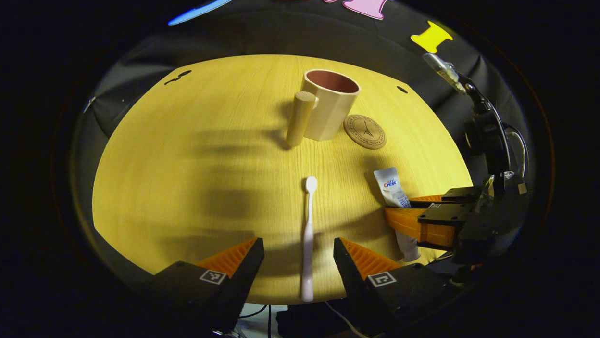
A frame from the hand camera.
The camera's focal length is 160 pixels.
Tell me if point (369,120) is nearer to the camera than 0.7 metres. Format: JSON

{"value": true}

Please compute the straight-line distance between point (243,116) and point (333,101). (Unit: m) Format: JSON

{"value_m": 0.160}

If I'm looking through this camera, how far away is the toothpaste at (393,186) in m? Format: JSON

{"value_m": 0.187}

